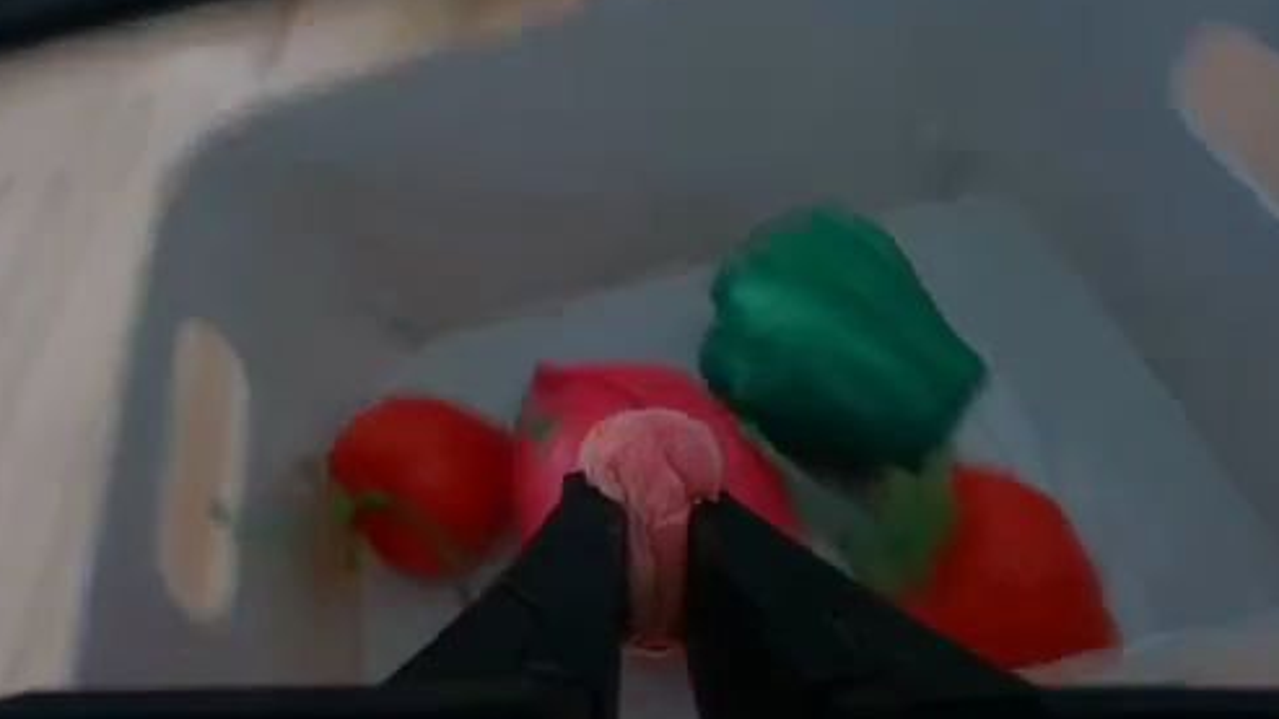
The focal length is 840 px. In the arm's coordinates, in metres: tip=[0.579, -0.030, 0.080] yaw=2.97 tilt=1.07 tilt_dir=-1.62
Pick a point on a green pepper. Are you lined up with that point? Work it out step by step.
Green pepper: pixel (836, 338)
Where the gripper would land if lowered vertically: (703, 713)
Gap right in the image ~ 0.034 m
Gap up in the image ~ 0.049 m
Image right, in the arm's axes = (cos(yaw), sin(yaw)) = (cos(2.97), sin(2.97)) = (-0.985, 0.171)
Image up, in the arm's axes = (-sin(yaw), cos(yaw)) = (-0.171, -0.985)
Move = gap right * image right + gap up * image up = 0.034 * (-0.985, 0.171) + 0.049 * (-0.171, -0.985) = (-0.042, -0.042) m
Target = tip + move = (0.579, -0.030) + (-0.042, -0.042) = (0.537, -0.072) m
Distance to move = sqrt((-0.042)**2 + (-0.042)**2) = 0.059 m
Lined up (within 0.02 m)? 0.059 >= 0.02, so no
